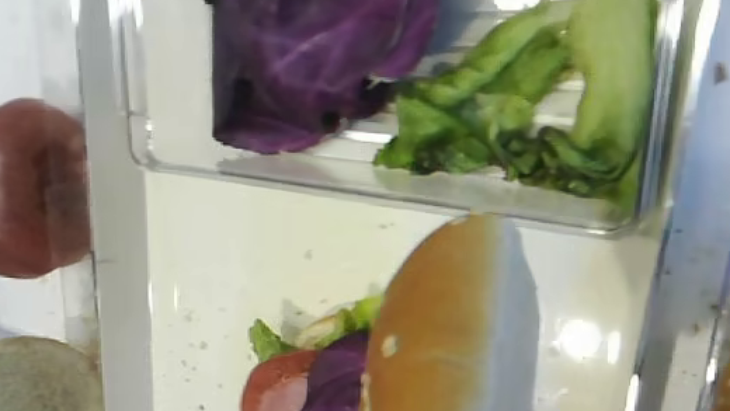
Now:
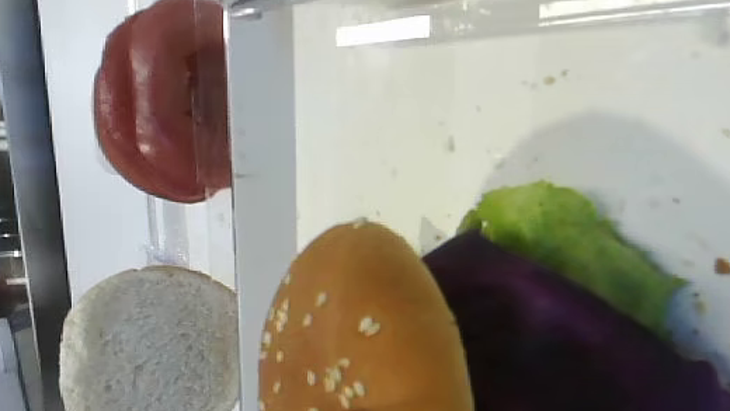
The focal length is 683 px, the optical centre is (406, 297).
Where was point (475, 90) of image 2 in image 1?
[327, 220]
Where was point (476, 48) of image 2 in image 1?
[327, 194]
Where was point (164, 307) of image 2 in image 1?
[22, 374]
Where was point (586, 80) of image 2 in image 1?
[407, 229]
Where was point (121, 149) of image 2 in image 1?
out of view
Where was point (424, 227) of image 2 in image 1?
[286, 305]
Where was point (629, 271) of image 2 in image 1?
hidden
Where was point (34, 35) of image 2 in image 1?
out of view
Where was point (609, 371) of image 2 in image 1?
hidden
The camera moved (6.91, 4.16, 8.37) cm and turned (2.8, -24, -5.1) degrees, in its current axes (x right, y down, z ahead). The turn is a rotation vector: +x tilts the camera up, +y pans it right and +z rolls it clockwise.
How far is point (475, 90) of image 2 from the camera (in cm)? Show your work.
In image 1: (327, 220)
Lens distortion: small
Without the rotation = (327, 220) rotated by (-2.8, 24, 5.1) degrees = (626, 258)
Disparity in y = 258 - 90 = 168 px
Pixels from centre = 258 - 297 = -39 px
Depth = (focal length × move down - pixels from centre × move ahead) / disparity = (683 × 4.16 - (-39) × 8.37) / 168 = (2841.28 - (-326.43)) / 168 = 3167.71 / 168 = 18.9 cm
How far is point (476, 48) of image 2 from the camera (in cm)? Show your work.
In image 1: (327, 194)
Lens distortion: small
Without the rotation = (327, 194) rotated by (-2.8, 24, 5.1) degrees = (628, 231)
Disparity in y = 231 - 48 = 183 px
Pixels from centre = 231 - 297 = -66 px
Depth = (focal length × move down - pixels from centre × move ahead) / disparity = (683 × 4.16 - (-66) × 8.37) / 183 = (2841.28 - (-552.42)) / 183 = 3393.7 / 183 = 18.5 cm
